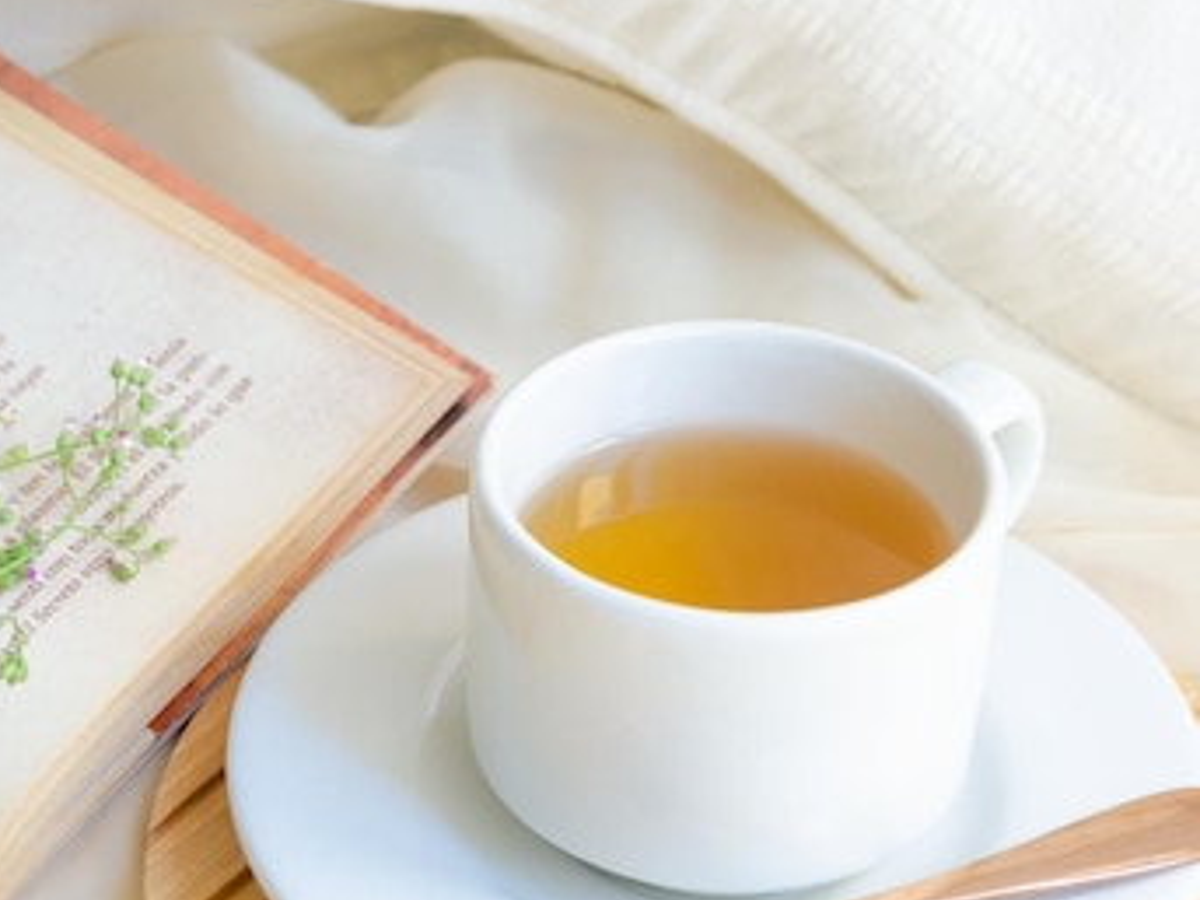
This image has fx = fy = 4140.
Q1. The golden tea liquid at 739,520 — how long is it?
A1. 6.7cm or so.

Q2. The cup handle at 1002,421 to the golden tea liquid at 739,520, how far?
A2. Around 4.5cm.

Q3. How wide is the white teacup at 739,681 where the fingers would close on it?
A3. I'd estimate 8.9cm.

